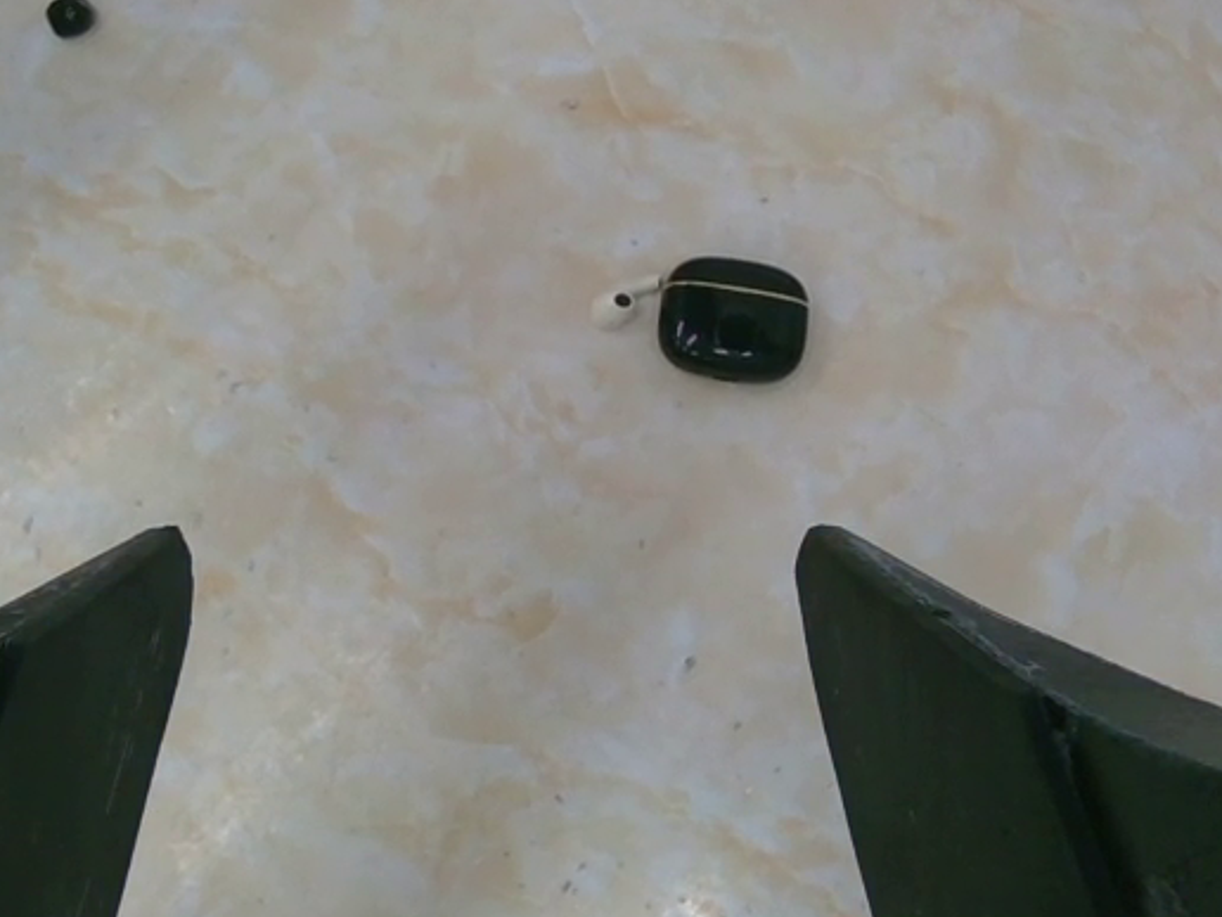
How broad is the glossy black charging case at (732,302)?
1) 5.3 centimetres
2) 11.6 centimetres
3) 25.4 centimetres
1
